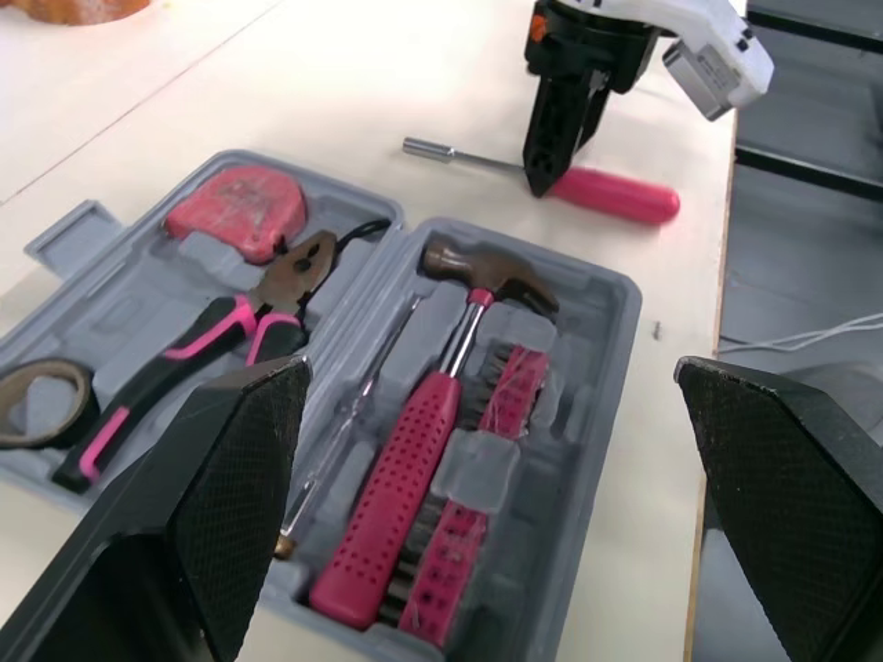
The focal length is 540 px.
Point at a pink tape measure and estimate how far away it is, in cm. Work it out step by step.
Location: (237, 204)
Endpoints: (191, 191), (302, 229)
Span in pixels = sqrt((302 - 191)**2 + (229 - 191)**2) = 117 px
Real span ~ 6.2 cm
Depth = focal length * real span / span in pixels = 540 * 6.2 / 117 = 28.6 cm
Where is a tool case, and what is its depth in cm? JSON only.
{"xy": [604, 345], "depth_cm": 25.8}
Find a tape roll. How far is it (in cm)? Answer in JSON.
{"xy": [35, 400], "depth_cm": 21.6}
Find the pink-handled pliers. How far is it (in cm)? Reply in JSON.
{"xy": [221, 338], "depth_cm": 23.6}
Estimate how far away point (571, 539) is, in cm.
19.5
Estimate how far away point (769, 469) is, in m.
0.07
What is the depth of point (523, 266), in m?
0.27
